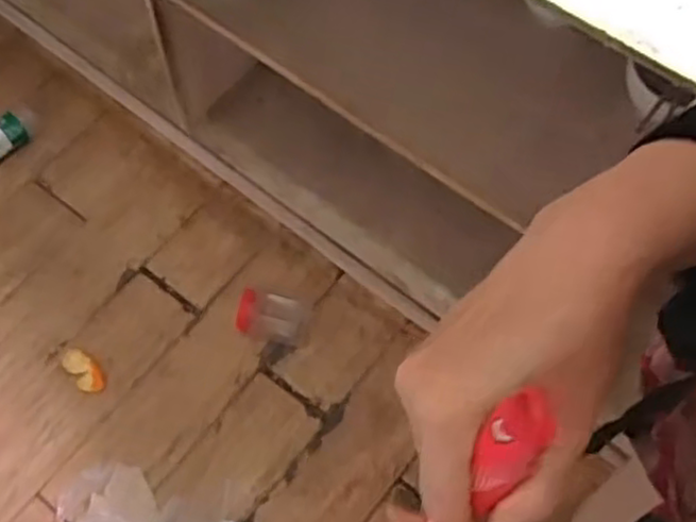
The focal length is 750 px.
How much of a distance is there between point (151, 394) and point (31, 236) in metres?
0.400

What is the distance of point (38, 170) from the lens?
4.874 feet

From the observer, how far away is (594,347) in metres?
0.286

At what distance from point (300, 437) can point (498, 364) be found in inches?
38.14

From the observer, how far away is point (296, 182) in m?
1.313

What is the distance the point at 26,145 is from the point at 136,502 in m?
0.768

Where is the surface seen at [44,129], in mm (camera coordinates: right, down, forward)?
(-625, -266, 1495)

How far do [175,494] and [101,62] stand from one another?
2.762 ft

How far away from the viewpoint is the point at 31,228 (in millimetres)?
1359

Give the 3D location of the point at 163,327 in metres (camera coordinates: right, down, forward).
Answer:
(-0.329, 0.121, 1.287)

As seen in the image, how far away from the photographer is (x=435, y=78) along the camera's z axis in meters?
1.203

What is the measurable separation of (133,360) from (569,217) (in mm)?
1067

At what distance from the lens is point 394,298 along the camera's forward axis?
128.8 cm

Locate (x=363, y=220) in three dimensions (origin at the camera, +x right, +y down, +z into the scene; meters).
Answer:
(0.022, -0.065, 1.295)

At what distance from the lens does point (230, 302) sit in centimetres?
133.1

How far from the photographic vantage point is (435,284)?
4.097 ft

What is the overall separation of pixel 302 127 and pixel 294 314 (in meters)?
0.326

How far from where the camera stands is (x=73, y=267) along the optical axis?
1.362 meters
